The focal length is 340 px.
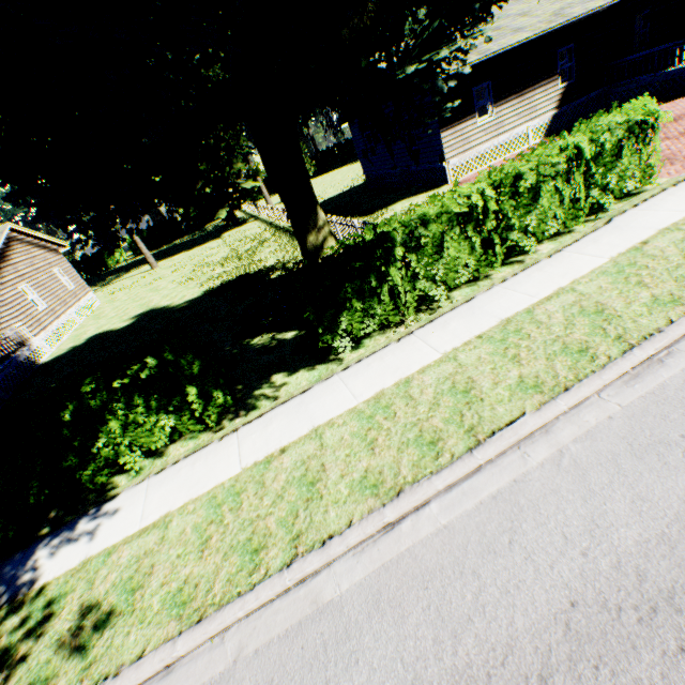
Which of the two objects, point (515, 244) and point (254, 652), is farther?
point (515, 244)

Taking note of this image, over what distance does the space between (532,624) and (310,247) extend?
287 inches

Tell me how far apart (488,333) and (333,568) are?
4545mm

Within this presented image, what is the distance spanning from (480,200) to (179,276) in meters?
22.6

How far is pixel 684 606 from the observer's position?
8.89ft

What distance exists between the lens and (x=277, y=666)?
3.37m

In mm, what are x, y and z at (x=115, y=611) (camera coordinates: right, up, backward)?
(-2897, -3429, -4363)

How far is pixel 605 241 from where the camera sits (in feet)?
24.3

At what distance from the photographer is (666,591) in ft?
9.24

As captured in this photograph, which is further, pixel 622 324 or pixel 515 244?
pixel 515 244

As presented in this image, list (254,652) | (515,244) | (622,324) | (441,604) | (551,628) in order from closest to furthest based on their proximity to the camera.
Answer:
1. (551,628)
2. (441,604)
3. (254,652)
4. (622,324)
5. (515,244)

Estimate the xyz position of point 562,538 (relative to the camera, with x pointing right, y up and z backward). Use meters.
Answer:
(2.17, -1.93, -3.37)

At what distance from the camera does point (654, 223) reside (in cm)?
728

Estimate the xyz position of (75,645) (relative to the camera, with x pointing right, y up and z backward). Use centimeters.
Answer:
(-326, -370, -418)

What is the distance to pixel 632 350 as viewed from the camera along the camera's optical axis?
4.78 m

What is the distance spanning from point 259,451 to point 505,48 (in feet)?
61.0

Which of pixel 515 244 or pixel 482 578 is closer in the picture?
pixel 482 578

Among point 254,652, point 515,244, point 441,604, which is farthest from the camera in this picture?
point 515,244

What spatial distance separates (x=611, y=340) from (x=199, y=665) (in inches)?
261

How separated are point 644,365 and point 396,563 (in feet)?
13.8

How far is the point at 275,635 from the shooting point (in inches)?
142

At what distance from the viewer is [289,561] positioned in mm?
4074

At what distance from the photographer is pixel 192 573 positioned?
14.5ft
